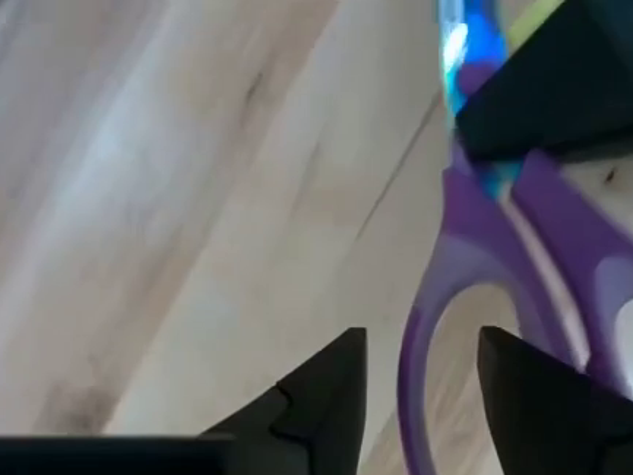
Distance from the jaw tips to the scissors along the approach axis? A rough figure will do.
Around 11 millimeters.
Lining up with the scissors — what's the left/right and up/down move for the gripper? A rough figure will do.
Right by 14 millimeters, then up by 23 millimeters.
